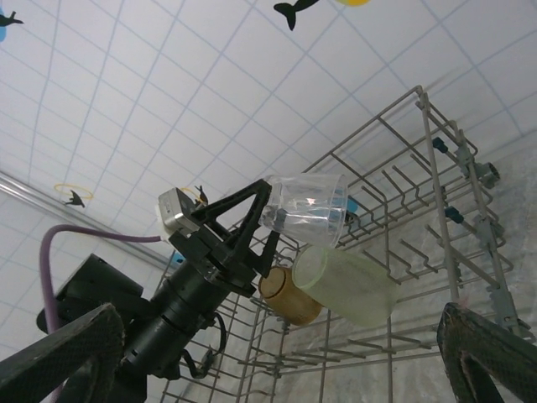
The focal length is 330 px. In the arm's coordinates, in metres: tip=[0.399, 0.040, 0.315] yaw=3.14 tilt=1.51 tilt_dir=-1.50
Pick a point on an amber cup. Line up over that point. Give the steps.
Amber cup: pixel (289, 295)
Where the gripper would land: below the image
Gap right in the image ~ -0.193 m
Gap up in the image ~ 0.250 m
Image right, in the arm's axes = (cos(yaw), sin(yaw)) = (cos(3.14), sin(3.14)) = (-1.000, 0.002)
Image up, in the arm's axes = (-sin(yaw), cos(yaw)) = (-0.002, -1.000)
Move = gap right * image right + gap up * image up = -0.193 * (-1.000, 0.002) + 0.250 * (-0.002, -1.000) = (0.193, -0.250) m
Target = tip + move = (0.399, 0.040) + (0.193, -0.250) = (0.592, -0.210) m
Distance to move = sqrt(0.193**2 + (-0.250)**2) = 0.316 m
Lined up before moving (within 0.02 m)? 0.316 >= 0.02, so no
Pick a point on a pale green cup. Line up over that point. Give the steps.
Pale green cup: pixel (348, 285)
Where the gripper would land: below the image
Gap right in the image ~ -0.102 m
Gap up in the image ~ 0.205 m
Image right, in the arm's axes = (cos(yaw), sin(yaw)) = (cos(3.14), sin(3.14)) = (-1.000, 0.002)
Image up, in the arm's axes = (-sin(yaw), cos(yaw)) = (-0.002, -1.000)
Move = gap right * image right + gap up * image up = -0.102 * (-1.000, 0.002) + 0.205 * (-0.002, -1.000) = (0.102, -0.205) m
Target = tip + move = (0.399, 0.040) + (0.102, -0.205) = (0.501, -0.165) m
Distance to move = sqrt(0.102**2 + (-0.205)**2) = 0.229 m
Lined up before moving (within 0.02 m)? 0.229 >= 0.02, so no
